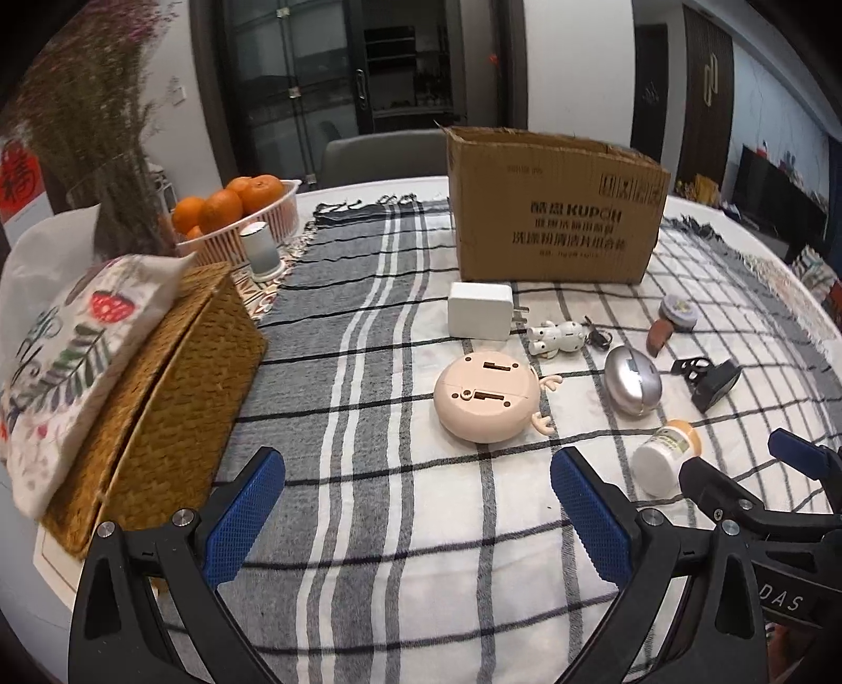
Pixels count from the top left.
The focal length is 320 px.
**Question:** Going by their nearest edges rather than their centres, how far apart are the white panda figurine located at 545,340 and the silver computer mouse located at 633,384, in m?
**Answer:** 0.028 meters

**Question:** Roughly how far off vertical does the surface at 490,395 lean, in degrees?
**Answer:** 85°

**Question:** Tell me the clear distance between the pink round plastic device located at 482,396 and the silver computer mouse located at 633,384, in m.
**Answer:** 0.064 meters

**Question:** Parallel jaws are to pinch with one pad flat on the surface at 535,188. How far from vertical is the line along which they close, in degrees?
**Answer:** 88°

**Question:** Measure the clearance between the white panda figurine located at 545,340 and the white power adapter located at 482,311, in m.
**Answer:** 0.015 meters

